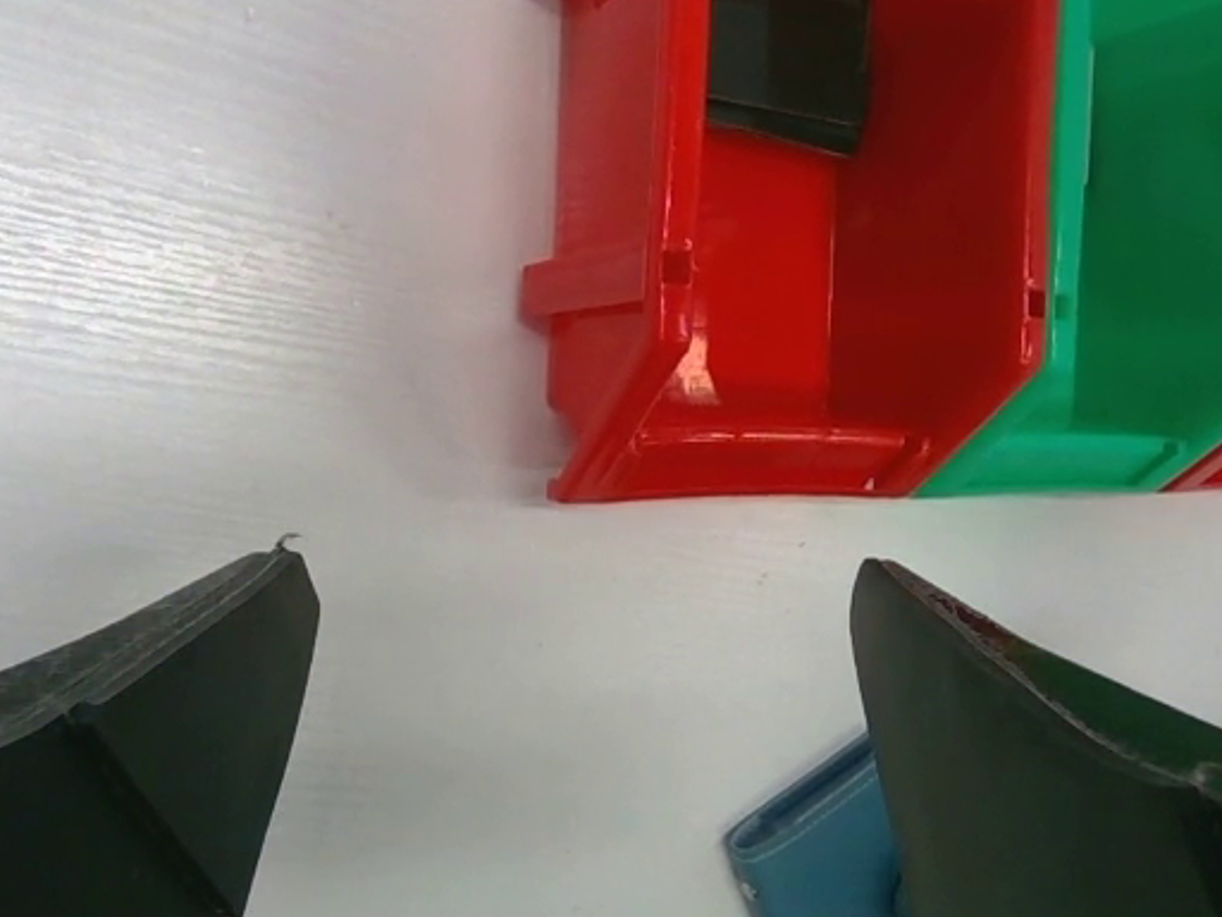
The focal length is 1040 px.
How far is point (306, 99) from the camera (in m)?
0.26
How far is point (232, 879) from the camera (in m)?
0.12
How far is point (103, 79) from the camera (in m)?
0.23
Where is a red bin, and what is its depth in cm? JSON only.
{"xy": [784, 294], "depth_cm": 32.7}
